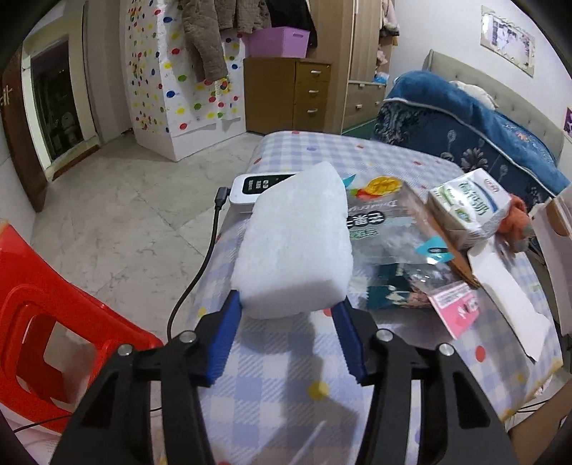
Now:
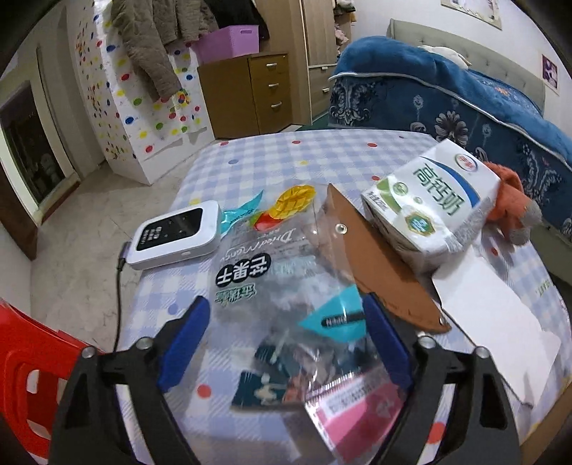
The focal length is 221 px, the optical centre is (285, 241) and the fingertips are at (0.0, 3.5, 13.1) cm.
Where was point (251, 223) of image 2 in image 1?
[352, 194]
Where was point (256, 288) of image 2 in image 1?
[378, 230]
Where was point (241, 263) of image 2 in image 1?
[359, 215]
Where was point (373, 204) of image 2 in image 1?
[436, 198]
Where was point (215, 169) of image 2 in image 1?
[296, 151]
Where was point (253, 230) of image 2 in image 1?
[357, 198]
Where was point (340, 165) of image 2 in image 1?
[398, 172]
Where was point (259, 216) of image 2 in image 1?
[356, 190]
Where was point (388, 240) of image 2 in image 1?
[442, 224]
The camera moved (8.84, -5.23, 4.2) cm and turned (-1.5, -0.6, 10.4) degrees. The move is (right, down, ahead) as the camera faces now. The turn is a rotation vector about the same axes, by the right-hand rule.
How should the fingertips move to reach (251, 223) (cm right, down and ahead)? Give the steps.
Match in image 1: (352, 194)
Lens distortion: small
With the camera's turn undone = (352, 194) rotated by (1.5, 0.6, -10.4) degrees = (345, 176)
Disparity in x = 345 − 251 = 94 px
Pixels from centre = 345 − 285 = 60 px
Depth = (focal length × move right − pixels from centre × move ahead) ÷ disparity = (221 × 8.84 − 60 × 4.2) ÷ 94 = (1953.64 − 252) ÷ 94 = 1701.64 ÷ 94 = 18.1 cm
Right of the camera = (x − centre x) × depth ÷ focal length = (251 − 285) × 18.1 ÷ 221 = -2.8 cm
Down from the camera = (y − centre y) × depth ÷ focal length = (223 − 241) × 18.1 ÷ 221 = -1.5 cm
Offset = (right, down, depth) − fingertips = (-2.8, -1.5, 18.1) − (0.0, 3.5, 13.1) = (-2.8, -5.0, 5.0) cm
Between the fingers? no
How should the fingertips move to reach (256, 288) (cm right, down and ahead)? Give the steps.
Match in image 1: (378, 230)
Lens distortion: small
With the camera's turn undone = (378, 230) rotated by (1.5, 0.6, -10.4) degrees = (377, 207)
Disparity in x = 377 − 256 = 121 px
Pixels from centre = 377 − 285 = 92 px
Depth = (focal length × move right − pixels from centre × move ahead) ÷ disparity = (221 × 8.84 − 92 × 4.2) ÷ 121 = (1953.64 − 386.4) ÷ 121 = 1567.24 ÷ 121 = 13.0 cm
Right of the camera = (x − centre x) × depth ÷ focal length = (256 − 285) × 13.0 ÷ 221 = -1.7 cm
Down from the camera = (y − centre y) × depth ÷ focal length = (288 − 241) × 13.0 ÷ 221 = 2.8 cm
Offset = (right, down, depth) − fingertips = (-1.7, 2.8, 13.0) − (0.0, 3.5, 13.1) = (-1.7, -0.7, -0.1) cm
Between the fingers? yes
